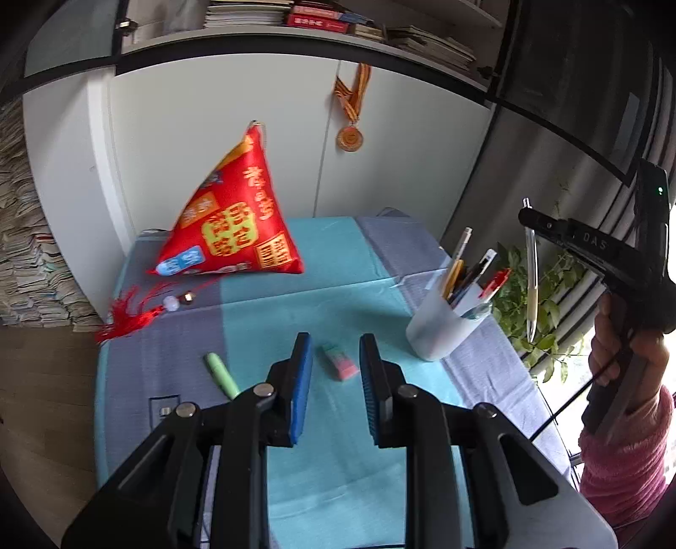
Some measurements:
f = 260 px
In camera coordinates, the spot at pixel [377, 178] has a depth of 0.69 m.
The red pyramid-shaped cushion at [230, 220] appears at a camera distance of 0.27 m.
A string stretched from the spot at pixel [540, 407] to the pink-and-green eraser at [340, 362] would measure 0.32 m.
The medal at [350, 139] is at a depth of 0.57 m.
The table at [330, 291] has a depth from the camera of 0.36 m.
As far as I can tell, the spot at pixel [255, 184] is 0.28 m from the camera.
Of the white pen cup at [444, 324] and the spot at pixel [295, 416], the more distant from the viewpoint is the white pen cup at [444, 324].
